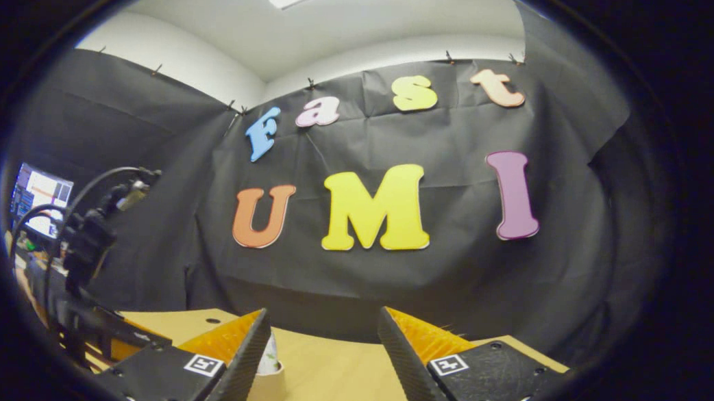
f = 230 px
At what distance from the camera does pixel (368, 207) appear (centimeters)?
75.8
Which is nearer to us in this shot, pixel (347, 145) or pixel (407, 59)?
pixel (347, 145)
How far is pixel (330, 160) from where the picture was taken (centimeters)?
90.0
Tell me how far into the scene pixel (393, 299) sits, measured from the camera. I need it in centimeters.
59.9
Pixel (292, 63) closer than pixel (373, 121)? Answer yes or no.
no
